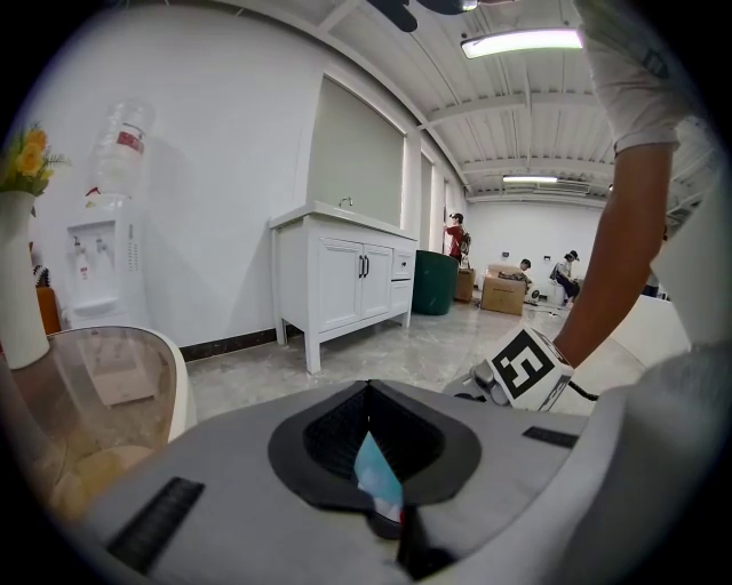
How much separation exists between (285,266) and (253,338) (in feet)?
1.769

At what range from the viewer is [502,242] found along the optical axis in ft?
12.788

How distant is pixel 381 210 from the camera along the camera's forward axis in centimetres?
190.2

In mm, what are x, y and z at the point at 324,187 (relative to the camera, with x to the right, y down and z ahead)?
(-366, -900, 1316)

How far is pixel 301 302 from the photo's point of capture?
0.796 meters

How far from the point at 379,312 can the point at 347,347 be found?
315 mm

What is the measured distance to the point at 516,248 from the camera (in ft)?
12.137

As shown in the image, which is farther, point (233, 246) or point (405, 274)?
point (405, 274)

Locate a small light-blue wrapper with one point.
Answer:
(379, 479)

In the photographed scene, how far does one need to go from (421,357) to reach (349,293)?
0.594 m

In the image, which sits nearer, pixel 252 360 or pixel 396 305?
pixel 252 360

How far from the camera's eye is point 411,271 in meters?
1.396

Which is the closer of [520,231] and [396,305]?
[396,305]

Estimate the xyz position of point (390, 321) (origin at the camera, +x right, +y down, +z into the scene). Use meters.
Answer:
(0.220, 0.267, 1.621)

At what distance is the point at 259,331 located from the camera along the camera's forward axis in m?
1.024

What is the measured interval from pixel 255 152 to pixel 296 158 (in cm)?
29.3

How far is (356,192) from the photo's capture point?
1.579 m

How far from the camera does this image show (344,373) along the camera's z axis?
83.5 cm
